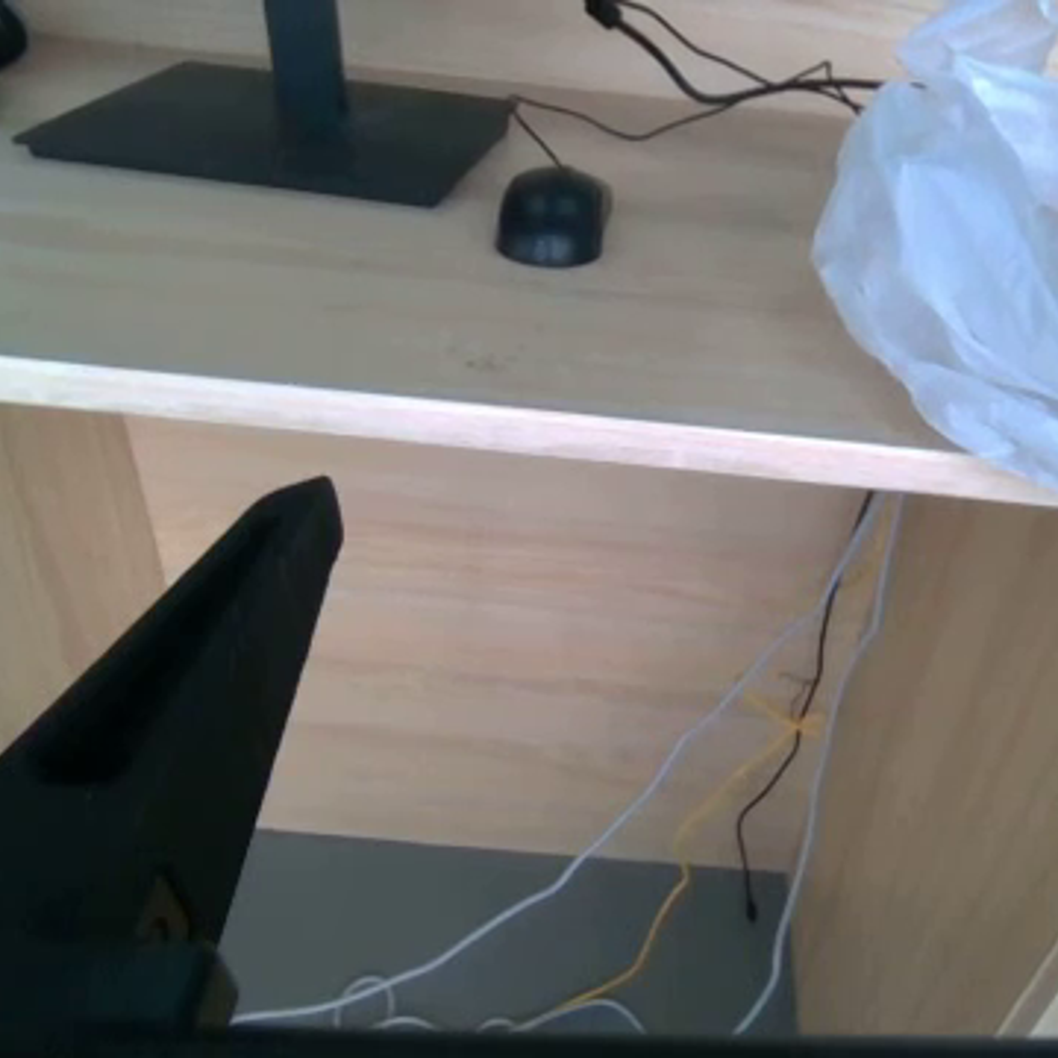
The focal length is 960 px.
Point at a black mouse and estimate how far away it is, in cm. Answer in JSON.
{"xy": [553, 207], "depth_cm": 42.1}
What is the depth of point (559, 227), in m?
0.421
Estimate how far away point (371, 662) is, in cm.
103.4
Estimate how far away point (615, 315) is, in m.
0.389
